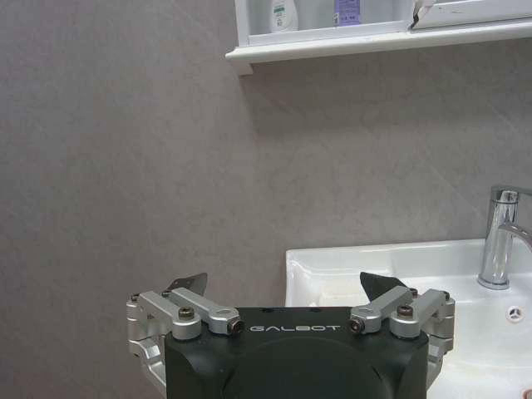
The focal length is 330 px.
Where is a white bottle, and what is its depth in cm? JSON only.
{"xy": [283, 18], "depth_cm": 53.7}
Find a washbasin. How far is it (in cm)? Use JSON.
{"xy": [488, 366], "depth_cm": 56.2}
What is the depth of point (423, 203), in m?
0.671
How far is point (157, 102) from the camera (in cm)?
66.1
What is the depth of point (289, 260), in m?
0.678
